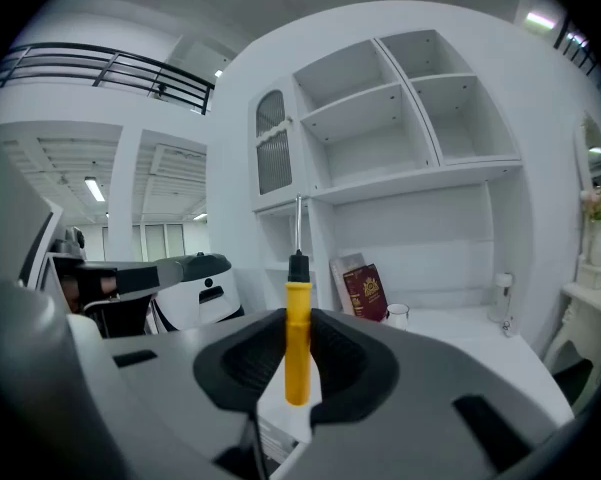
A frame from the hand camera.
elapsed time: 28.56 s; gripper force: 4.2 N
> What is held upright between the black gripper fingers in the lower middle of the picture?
A screwdriver
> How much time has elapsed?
The elapsed time is 28.56 s.
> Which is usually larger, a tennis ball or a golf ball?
A tennis ball
> Depth of the surface at x=173, y=127 minus depth of the screwdriver at pixel x=296, y=328?
107.9 centimeters
> Let me know the depth of the surface at x=225, y=274.
94.9 centimeters
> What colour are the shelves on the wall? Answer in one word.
White
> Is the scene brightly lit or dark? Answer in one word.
Bright
